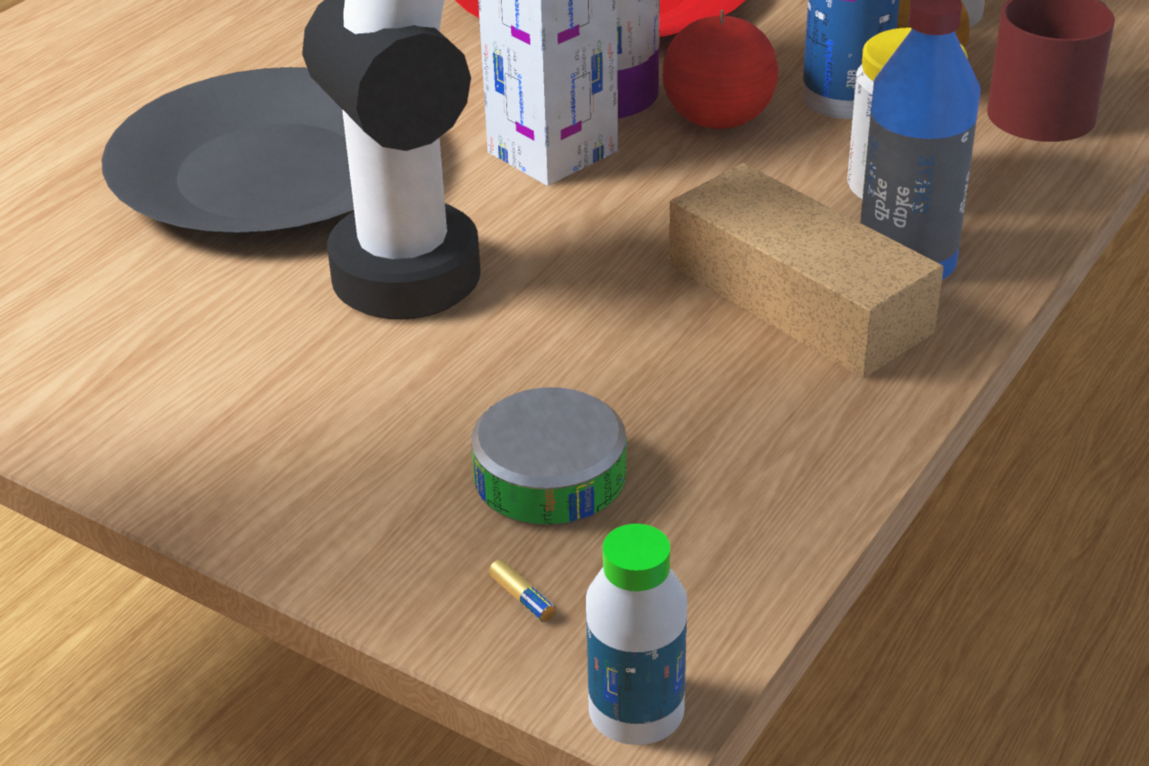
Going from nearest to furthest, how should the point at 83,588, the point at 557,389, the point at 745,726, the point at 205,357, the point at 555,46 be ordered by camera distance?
the point at 745,726 < the point at 557,389 < the point at 205,357 < the point at 555,46 < the point at 83,588

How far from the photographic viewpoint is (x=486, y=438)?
0.946 metres

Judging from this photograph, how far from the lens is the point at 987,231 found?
3.801ft

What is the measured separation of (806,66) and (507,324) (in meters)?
0.349

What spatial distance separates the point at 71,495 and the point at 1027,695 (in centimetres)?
98.9

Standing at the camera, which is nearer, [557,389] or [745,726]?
[745,726]

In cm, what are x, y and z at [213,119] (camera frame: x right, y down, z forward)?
(-26.6, -19.4, 128.2)

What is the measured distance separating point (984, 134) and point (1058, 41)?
8.9 cm

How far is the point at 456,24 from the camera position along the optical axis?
141.6 cm

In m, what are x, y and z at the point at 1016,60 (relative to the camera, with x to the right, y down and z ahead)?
(0.311, -0.227, 1.225)

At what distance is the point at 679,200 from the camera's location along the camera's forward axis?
1.102 metres

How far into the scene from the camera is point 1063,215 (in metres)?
1.172

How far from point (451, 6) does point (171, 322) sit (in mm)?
466

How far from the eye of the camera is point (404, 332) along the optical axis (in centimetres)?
108.4

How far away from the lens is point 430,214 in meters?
1.077

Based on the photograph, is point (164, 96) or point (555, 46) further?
point (164, 96)

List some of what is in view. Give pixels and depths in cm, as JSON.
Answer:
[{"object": "plate", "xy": [234, 154], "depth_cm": 125.2}, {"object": "battery", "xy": [522, 590], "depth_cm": 88.9}]

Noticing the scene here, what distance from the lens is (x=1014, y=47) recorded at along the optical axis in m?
1.222
